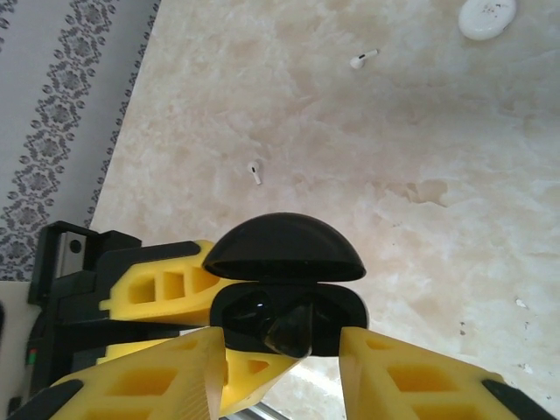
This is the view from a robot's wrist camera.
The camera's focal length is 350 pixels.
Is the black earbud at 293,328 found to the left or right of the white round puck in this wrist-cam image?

left

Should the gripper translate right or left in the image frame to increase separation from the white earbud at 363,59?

left

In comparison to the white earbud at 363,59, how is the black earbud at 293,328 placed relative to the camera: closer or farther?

closer

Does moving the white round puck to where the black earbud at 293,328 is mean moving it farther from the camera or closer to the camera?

closer

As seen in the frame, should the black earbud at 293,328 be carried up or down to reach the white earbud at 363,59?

up

